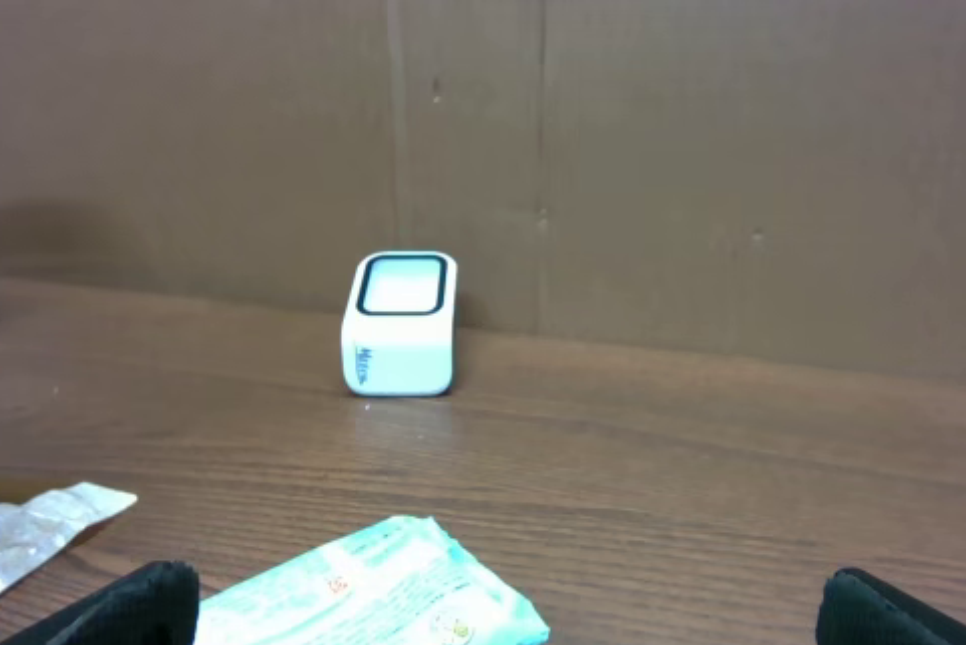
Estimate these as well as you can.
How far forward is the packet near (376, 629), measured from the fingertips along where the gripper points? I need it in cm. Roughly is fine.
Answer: 7cm from the fingertips.
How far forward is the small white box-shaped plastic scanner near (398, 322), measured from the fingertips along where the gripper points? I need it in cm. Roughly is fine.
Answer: 41cm from the fingertips.
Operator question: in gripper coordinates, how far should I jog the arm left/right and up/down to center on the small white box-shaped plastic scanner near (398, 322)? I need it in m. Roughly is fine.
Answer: Aligning the claw with the small white box-shaped plastic scanner near (398, 322) in the gripper's frame takes 0.09m to the left and 0.12m down.
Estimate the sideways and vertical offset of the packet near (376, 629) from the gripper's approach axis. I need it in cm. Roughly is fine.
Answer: To line the gripper up with the packet near (376, 629) in its own frame, it should move 4cm to the left and 8cm down.
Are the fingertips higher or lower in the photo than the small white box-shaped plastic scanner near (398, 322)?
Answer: In the photo, the fingertips appear lower than the small white box-shaped plastic scanner near (398, 322).
